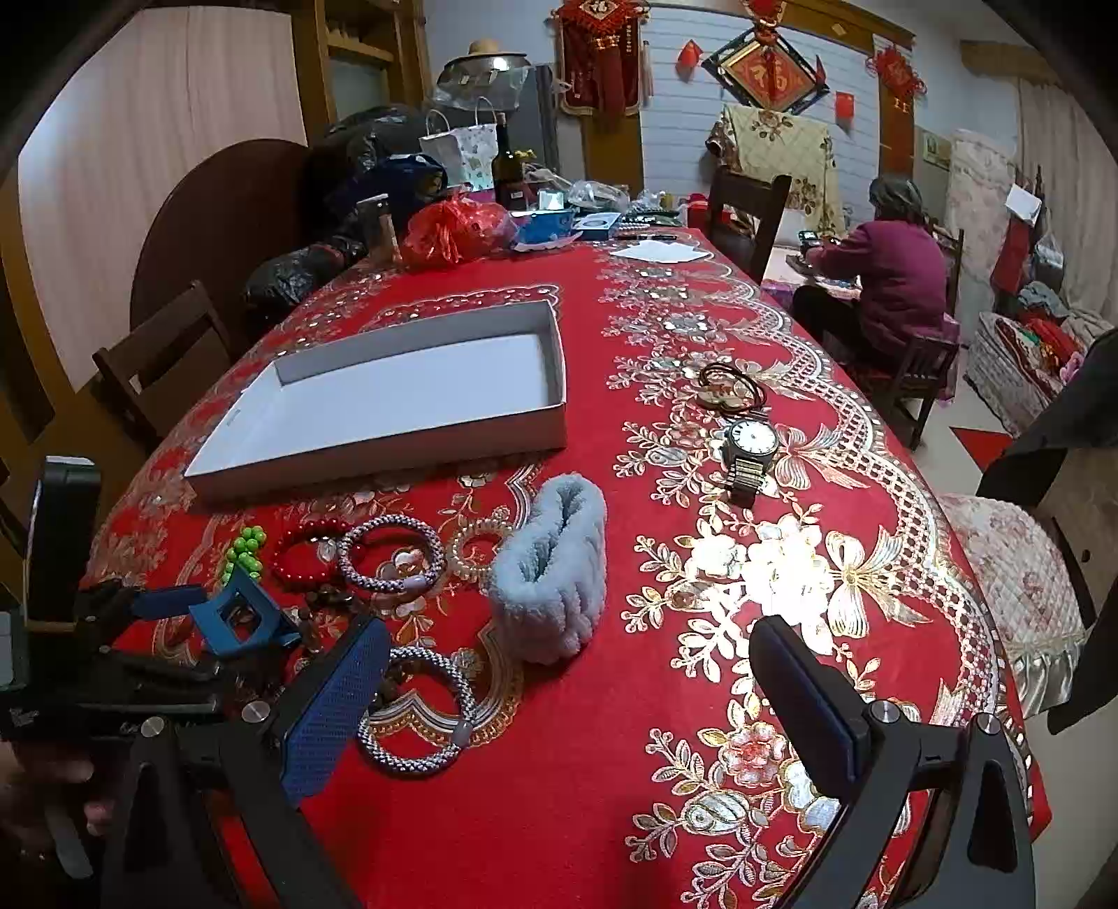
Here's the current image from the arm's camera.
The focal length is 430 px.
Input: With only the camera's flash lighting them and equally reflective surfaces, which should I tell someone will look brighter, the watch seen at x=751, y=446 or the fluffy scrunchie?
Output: The fluffy scrunchie.
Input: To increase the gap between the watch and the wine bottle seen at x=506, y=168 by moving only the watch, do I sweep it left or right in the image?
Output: Right.
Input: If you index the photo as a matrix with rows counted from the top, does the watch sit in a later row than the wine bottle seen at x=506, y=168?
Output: Yes.
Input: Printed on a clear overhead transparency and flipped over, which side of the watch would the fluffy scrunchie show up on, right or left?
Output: Right.
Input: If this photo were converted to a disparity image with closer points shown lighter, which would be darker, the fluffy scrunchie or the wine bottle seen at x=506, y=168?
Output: The wine bottle.
